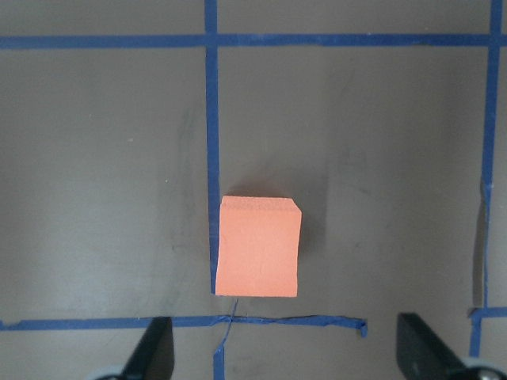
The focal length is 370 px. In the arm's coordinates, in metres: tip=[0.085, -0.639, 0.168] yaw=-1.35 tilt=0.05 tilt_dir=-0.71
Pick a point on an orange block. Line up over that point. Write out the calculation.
Orange block: pixel (259, 227)
Going straight down, the gripper lands at: (267, 262)
Offset right in the image ~ -0.005 m
Offset up in the image ~ 0.026 m
Image right, in the arm's axes = (cos(yaw), sin(yaw)) = (cos(-1.35), sin(-1.35)) = (0.219, -0.976)
Image up, in the arm's axes = (-sin(yaw), cos(yaw)) = (0.976, 0.219)
Move = offset right * image right + offset up * image up = -0.005 * (0.219, -0.976) + 0.026 * (0.976, 0.219) = (0.024, 0.011) m
Target = tip + move = (0.085, -0.639) + (0.024, 0.011) = (0.109, -0.628) m
Distance to move = sqrt(0.024**2 + 0.011**2) = 0.026 m
Lined up to begin with (within 0.02 m)? 0.026 >= 0.02, so no
